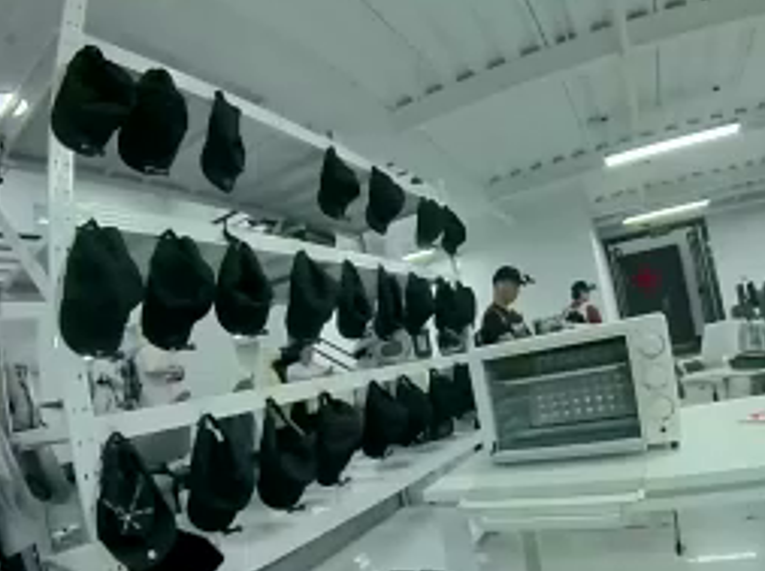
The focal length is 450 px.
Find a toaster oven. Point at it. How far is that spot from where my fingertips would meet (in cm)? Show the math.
Where the fingertips would meet: at (386, 563), depth ~ 10.7 cm
Toaster oven: at (594, 388), depth ~ 89.8 cm
Ahead = object depth - fingertip depth = 89.8 - 10.7 = 79.1 cm
Right of the fingertips ~ 37.6 cm
Down from the fingertips ~ 2.6 cm
Total distance = sqrt(ahead**2 + right**2 + down**2) = sqrt(79.1**2 + 37.6**2 + 2.6**2) = 87.6 cm
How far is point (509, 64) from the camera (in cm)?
271.6
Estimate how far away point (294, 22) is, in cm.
205.1
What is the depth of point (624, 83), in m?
3.048
